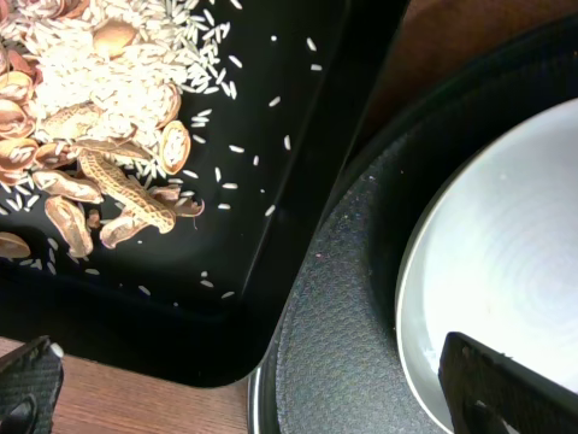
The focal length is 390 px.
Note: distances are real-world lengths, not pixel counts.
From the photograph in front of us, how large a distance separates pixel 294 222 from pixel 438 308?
9.5 centimetres

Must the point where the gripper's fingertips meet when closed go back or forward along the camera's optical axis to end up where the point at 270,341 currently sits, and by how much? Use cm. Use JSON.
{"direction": "forward", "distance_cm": 6.0}

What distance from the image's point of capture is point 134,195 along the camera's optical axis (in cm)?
16.2

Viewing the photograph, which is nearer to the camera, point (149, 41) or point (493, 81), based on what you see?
point (149, 41)

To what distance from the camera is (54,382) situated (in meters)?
0.088

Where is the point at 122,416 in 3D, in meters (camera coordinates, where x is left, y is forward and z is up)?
(0.088, 0.198, -0.105)

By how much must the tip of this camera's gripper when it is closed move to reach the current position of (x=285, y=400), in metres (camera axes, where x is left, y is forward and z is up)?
(-0.008, 0.110, -0.062)

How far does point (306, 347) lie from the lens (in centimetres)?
20.2

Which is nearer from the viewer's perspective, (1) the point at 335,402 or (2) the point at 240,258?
(2) the point at 240,258

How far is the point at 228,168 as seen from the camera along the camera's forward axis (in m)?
0.175

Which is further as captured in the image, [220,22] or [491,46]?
[491,46]

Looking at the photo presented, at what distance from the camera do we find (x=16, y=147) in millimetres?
152

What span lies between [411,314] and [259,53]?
145 millimetres

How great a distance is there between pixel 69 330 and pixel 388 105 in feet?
0.550

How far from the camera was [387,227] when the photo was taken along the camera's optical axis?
194 millimetres

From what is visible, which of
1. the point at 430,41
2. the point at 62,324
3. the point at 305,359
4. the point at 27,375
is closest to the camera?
the point at 27,375

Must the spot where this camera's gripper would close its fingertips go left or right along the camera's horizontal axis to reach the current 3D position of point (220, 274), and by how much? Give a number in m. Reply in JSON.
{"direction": "left", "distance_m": 0.023}

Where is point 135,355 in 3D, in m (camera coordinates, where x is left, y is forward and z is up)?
(0.062, 0.152, -0.056)

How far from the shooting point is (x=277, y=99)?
6.75 inches

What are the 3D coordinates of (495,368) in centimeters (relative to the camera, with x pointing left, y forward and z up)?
(-4.0, 7.9, -2.9)

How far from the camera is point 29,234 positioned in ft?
0.544

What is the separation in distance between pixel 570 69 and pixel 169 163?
187mm

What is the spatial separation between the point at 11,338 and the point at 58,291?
0.114 feet

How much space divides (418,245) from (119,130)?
0.145 m

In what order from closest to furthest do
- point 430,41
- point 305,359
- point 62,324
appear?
1. point 62,324
2. point 430,41
3. point 305,359

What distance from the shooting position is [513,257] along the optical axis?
20.8 centimetres

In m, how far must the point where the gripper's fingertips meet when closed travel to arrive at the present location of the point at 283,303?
0.063
